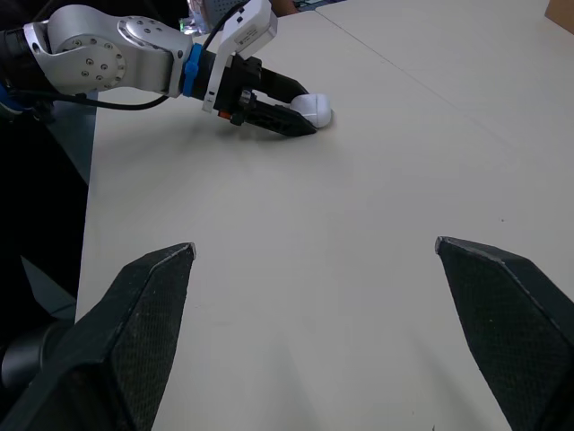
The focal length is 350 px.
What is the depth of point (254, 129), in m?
0.407
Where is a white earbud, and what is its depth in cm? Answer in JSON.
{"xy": [314, 107], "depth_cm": 37.7}
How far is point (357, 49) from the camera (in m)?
0.526
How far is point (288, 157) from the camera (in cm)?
36.8
